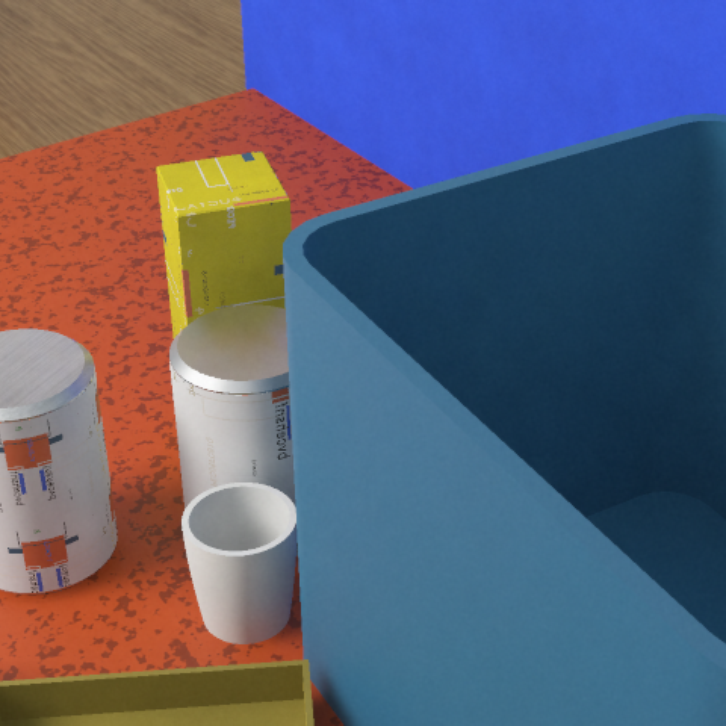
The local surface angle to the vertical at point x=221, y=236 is 0°.
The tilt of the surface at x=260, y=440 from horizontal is 90°.
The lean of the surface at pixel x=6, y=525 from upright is 0°.
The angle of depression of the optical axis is 34°.
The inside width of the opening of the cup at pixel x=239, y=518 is 0.046m.
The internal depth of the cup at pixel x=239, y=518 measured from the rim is 0.054m.
